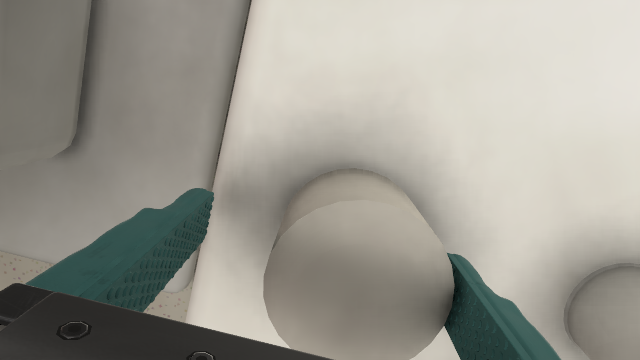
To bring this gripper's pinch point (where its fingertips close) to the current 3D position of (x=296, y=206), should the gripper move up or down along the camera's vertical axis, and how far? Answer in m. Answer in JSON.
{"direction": "up", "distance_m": 0.019}

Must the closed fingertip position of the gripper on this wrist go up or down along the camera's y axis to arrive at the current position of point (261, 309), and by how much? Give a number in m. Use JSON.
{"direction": "down", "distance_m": 0.044}

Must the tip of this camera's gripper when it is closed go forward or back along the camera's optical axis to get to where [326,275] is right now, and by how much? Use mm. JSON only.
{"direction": "back", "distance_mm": 35}

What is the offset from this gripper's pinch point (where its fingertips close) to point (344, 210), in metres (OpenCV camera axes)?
(0.007, -0.019, -0.038)

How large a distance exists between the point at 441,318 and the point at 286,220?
0.074 metres

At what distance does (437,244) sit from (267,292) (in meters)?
0.069

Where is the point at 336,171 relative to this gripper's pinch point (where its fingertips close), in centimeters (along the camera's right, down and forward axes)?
(0.6, -3.5, 1.7)

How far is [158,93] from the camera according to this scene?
1.007 meters

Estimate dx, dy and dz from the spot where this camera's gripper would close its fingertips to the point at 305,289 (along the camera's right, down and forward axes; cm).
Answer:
(-0.8, 1.1, -3.4)

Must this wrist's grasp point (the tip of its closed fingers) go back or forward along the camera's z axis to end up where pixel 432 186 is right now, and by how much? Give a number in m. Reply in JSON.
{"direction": "forward", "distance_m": 0.022}

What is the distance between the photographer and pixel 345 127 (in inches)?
7.86

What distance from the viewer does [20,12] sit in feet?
2.405

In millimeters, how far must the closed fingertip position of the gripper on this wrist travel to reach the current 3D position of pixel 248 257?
56

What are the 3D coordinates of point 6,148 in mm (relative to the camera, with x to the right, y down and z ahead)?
(-635, -64, 787)

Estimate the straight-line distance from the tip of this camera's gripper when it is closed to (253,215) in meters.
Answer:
0.049

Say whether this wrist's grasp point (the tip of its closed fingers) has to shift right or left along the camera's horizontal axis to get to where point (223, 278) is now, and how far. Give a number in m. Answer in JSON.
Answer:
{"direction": "left", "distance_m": 0.057}

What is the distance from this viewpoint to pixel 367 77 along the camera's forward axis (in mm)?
194

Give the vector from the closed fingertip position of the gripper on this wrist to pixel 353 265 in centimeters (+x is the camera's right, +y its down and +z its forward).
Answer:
(1.0, 0.1, -3.7)

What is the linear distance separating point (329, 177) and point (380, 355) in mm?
83

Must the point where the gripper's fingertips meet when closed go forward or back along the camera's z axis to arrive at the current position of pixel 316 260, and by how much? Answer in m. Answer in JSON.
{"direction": "back", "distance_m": 0.037}
